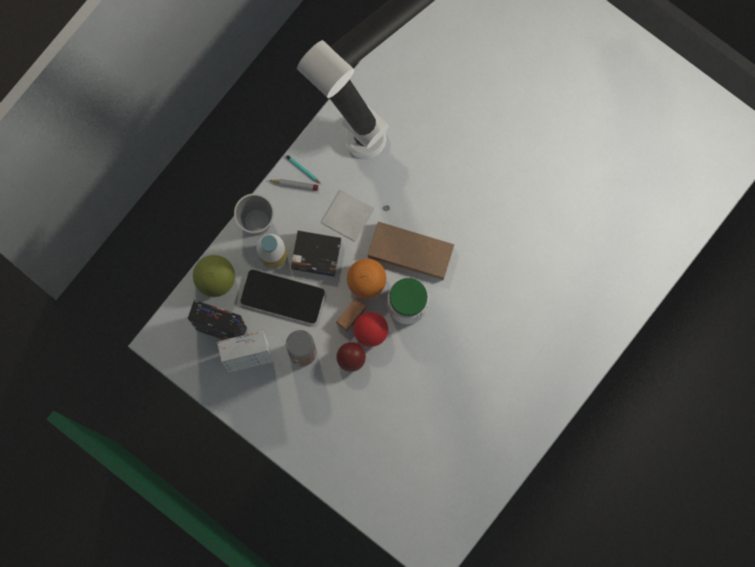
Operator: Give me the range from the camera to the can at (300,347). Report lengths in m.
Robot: 3.25 metres
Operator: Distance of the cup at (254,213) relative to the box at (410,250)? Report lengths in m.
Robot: 0.31 metres
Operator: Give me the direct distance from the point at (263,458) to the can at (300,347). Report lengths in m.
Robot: 0.89 metres
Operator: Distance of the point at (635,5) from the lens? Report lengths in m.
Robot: 3.42 metres
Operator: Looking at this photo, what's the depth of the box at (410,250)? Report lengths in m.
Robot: 3.39 metres
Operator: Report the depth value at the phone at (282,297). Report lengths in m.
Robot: 3.39 metres
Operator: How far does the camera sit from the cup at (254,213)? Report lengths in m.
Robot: 3.42 metres
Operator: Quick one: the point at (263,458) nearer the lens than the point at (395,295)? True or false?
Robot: false
